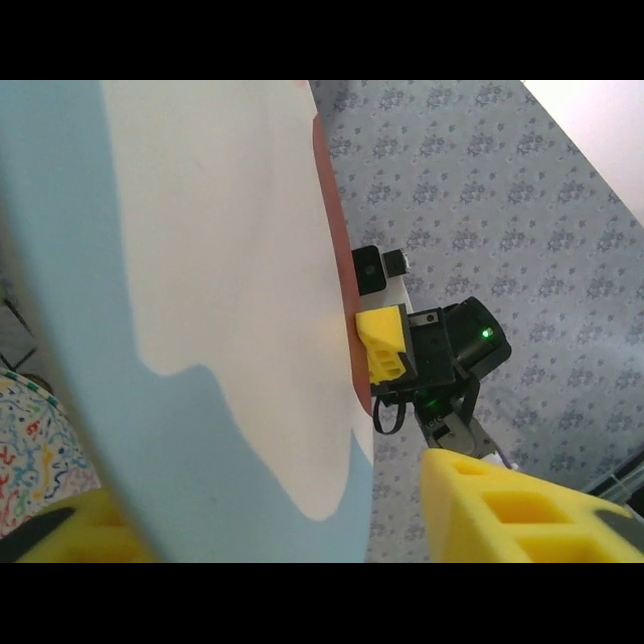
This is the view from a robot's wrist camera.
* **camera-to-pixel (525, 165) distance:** 72.1 centimeters
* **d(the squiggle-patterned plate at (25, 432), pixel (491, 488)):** 36.2 centimeters
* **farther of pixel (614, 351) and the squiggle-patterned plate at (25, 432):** Pixel (614, 351)
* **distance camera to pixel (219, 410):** 8.4 centimeters
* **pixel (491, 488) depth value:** 7.0 centimeters
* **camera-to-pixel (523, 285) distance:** 74.9 centimeters
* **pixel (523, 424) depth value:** 78.0 centimeters
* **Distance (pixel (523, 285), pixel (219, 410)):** 78.0 centimeters
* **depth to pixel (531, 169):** 72.1 centimeters
